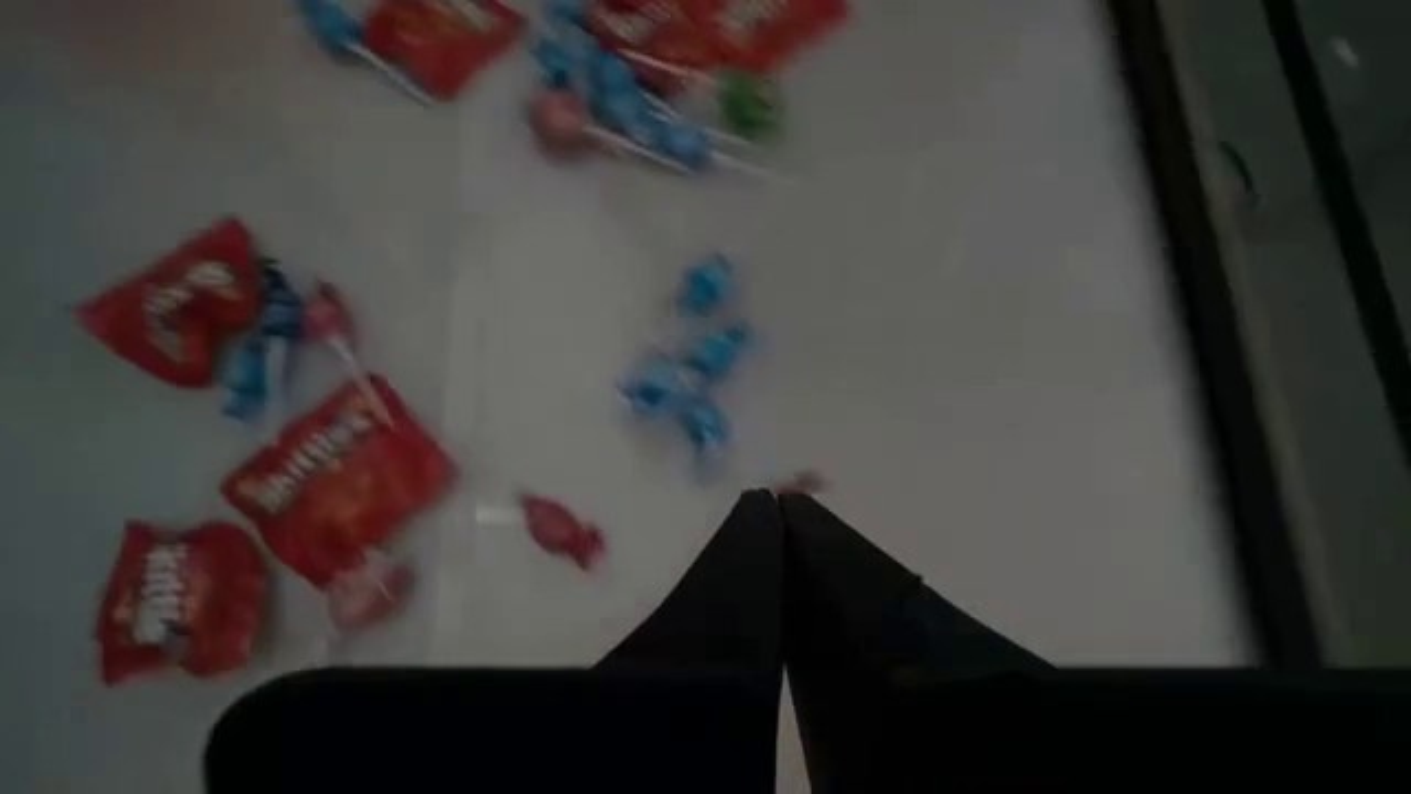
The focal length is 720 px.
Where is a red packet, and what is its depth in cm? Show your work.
Position in the image: (437, 36)
Opposite edges: (371, 49), (505, 49)
Size in pixels = 505 − 371 = 134 px
Physical size ≈ 7.1 cm
Depth = focal length × physical size / size in pixels = 720 × 7.1 / 134 = 38.1 cm
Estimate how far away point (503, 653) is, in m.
0.310
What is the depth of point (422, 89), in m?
0.386
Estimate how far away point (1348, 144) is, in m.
1.477
